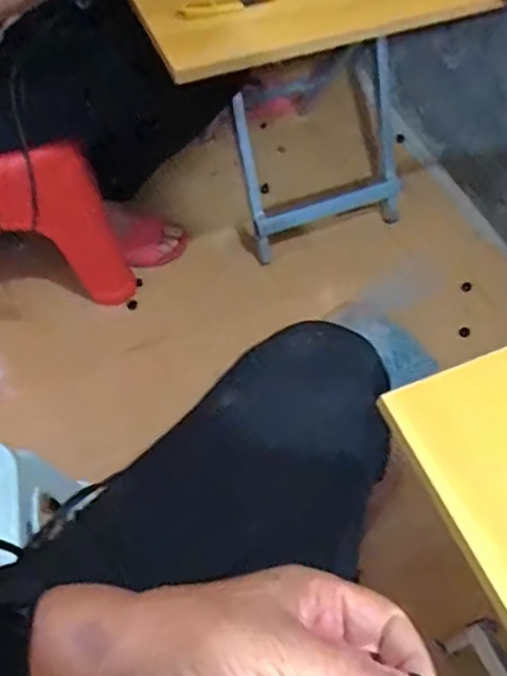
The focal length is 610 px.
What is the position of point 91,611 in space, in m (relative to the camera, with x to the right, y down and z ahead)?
(-0.068, 0.115, 0.259)

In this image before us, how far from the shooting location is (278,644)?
241 millimetres

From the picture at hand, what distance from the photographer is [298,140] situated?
1378mm

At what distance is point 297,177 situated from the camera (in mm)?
1415

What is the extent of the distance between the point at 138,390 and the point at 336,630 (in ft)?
2.94

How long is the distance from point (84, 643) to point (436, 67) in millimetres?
1247

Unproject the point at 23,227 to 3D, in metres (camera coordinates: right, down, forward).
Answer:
(-0.335, -0.160, 0.905)

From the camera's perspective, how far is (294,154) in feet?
4.57

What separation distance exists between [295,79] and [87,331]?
0.70m

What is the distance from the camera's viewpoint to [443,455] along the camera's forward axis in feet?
1.29

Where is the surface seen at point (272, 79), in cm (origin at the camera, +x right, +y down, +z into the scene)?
(4.1, -54.1, 129.6)

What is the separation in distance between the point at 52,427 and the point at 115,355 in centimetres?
16.8

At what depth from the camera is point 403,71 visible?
4.058 ft

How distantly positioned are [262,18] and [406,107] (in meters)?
0.70

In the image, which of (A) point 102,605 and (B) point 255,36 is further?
(B) point 255,36

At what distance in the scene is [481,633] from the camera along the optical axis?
726 mm

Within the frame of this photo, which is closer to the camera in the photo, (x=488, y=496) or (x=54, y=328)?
(x=488, y=496)

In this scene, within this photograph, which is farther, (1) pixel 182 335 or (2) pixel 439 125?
(2) pixel 439 125

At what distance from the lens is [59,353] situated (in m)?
1.05

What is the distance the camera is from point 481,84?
117.0 cm

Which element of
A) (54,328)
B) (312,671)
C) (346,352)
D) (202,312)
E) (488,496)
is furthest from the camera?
(202,312)

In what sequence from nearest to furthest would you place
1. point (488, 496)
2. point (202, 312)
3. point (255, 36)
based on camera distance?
point (488, 496), point (255, 36), point (202, 312)

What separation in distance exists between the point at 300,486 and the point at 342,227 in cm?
82.1
